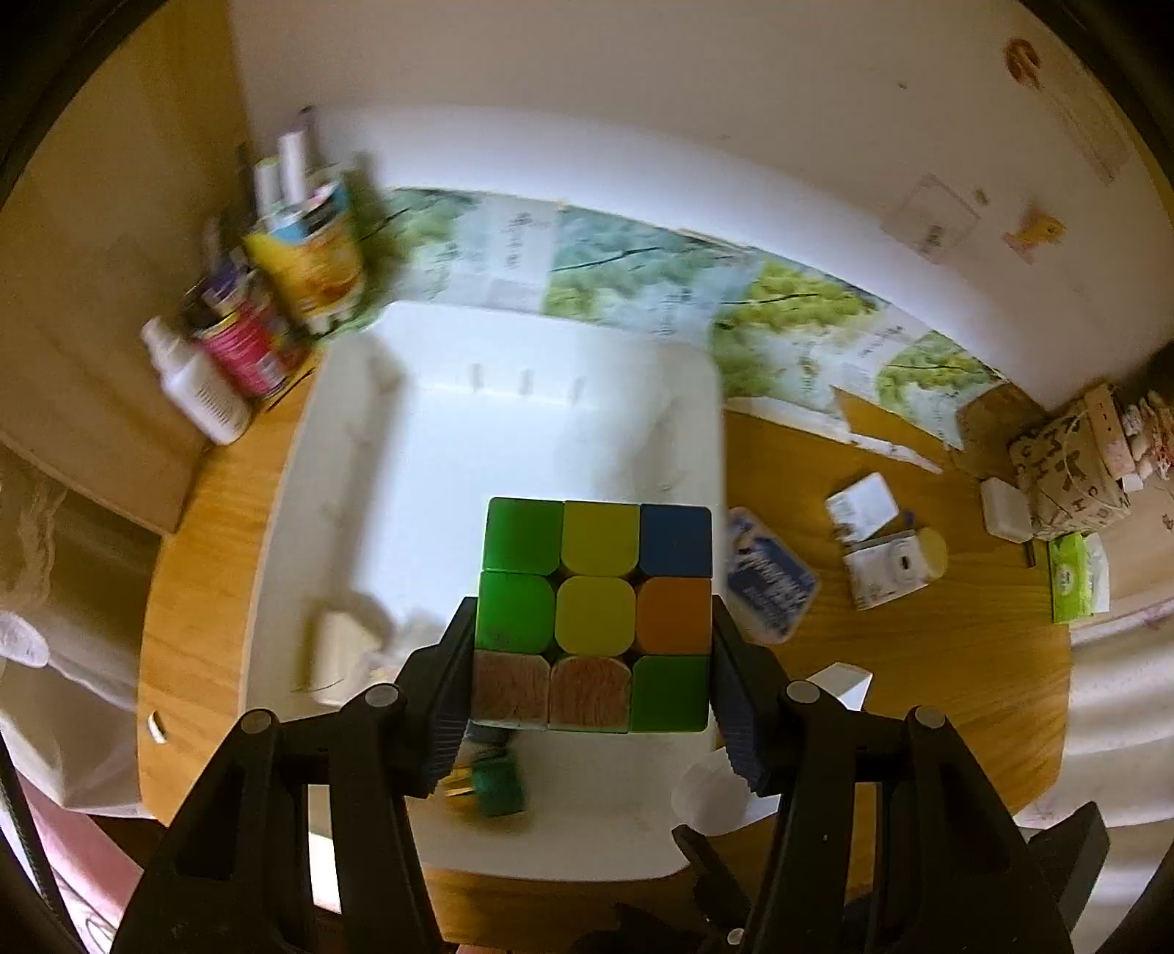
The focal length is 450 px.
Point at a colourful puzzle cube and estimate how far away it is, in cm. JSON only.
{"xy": [595, 617], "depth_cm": 9.5}
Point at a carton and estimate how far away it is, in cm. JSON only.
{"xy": [309, 257], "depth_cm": 24.8}
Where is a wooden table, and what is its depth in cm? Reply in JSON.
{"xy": [917, 661], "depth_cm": 31.6}
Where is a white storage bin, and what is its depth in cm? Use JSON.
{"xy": [456, 441], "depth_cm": 31.5}
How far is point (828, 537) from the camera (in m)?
0.342
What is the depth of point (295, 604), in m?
0.218
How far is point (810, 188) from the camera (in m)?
0.244
